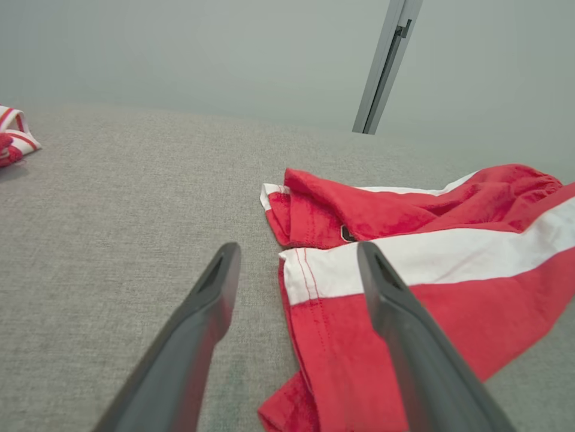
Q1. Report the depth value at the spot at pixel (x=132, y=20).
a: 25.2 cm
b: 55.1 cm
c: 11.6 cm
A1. b

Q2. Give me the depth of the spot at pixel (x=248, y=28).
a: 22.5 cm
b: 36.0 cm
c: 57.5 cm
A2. c

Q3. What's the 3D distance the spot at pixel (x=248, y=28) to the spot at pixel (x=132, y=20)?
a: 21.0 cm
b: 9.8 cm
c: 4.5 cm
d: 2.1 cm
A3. a

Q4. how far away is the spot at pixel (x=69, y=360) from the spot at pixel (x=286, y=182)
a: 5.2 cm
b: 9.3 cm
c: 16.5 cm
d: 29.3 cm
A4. c

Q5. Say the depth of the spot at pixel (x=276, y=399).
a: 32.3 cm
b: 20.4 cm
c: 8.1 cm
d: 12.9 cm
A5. d

